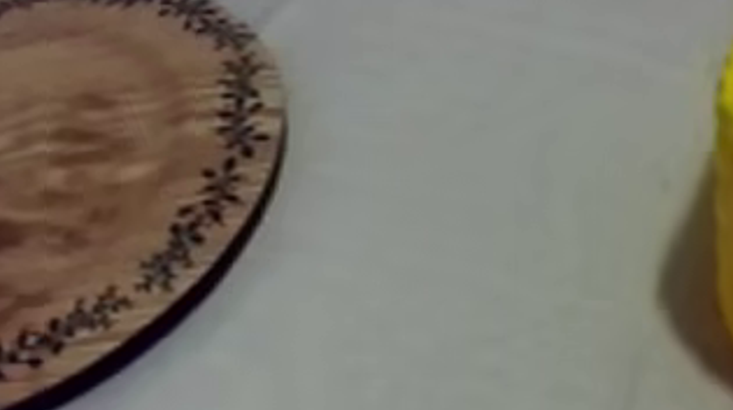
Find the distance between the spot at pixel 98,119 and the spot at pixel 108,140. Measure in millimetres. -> about 18 millimetres
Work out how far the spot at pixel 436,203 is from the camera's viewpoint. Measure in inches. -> about 14.7 inches
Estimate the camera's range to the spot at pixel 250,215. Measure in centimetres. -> about 37.3 centimetres
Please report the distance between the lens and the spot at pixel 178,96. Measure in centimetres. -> about 42.5 centimetres
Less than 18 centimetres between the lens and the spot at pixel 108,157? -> no
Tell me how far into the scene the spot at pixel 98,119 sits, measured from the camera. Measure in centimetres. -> about 42.2 centimetres
